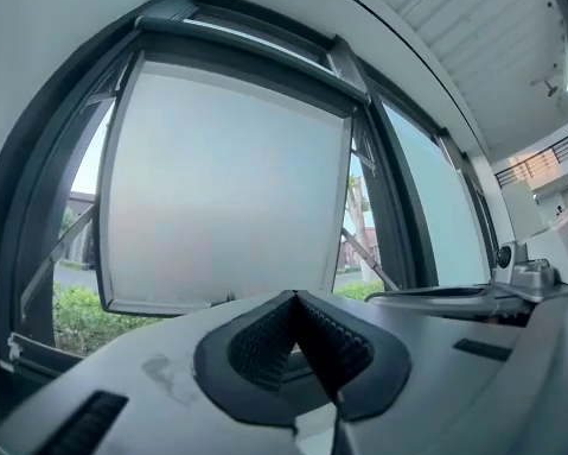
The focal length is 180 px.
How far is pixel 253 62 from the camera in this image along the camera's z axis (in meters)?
0.40

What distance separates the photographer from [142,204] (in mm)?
430

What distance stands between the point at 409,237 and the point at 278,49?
684 mm

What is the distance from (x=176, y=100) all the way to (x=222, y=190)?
1.030 feet

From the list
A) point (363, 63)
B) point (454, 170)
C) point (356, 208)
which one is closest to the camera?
point (356, 208)

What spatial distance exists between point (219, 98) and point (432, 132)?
6.909ft

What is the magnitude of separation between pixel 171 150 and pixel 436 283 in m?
0.85

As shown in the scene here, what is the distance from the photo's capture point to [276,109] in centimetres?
53.9

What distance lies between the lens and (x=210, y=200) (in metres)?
0.51

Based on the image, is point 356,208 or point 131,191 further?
point 356,208

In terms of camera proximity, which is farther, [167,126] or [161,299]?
[161,299]

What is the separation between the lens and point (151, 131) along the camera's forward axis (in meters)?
0.40

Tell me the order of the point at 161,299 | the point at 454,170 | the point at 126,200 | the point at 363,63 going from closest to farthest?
the point at 126,200, the point at 161,299, the point at 363,63, the point at 454,170

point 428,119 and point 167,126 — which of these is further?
point 428,119

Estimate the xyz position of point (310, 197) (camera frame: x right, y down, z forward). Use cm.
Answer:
(9.5, -10.8, 64.1)

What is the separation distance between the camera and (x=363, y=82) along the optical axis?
580 mm

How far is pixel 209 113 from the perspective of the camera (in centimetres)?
45.8

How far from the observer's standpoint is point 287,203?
0.61 meters

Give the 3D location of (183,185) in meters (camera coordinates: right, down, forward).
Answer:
(-0.291, -0.113, 0.469)

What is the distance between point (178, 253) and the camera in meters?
0.49

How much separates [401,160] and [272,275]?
22.69 inches

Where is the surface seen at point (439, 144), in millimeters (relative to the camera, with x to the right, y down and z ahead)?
(1764, -893, 1485)

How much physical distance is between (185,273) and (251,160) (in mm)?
404
